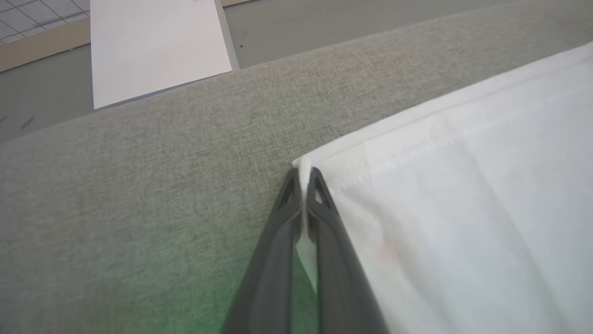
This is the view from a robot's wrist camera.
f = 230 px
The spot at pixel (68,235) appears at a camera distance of 8.8 centimeters.
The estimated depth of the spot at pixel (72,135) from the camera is 10.3 centimeters.
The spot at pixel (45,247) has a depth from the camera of 8.7 centimeters.
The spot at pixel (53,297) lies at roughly 8.2 centimeters from the camera.
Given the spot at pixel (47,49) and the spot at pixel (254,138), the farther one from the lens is the spot at pixel (47,49).
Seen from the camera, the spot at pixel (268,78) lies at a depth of 11.0 centimeters.
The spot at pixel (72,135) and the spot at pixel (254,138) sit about 8.7 centimeters from each other.
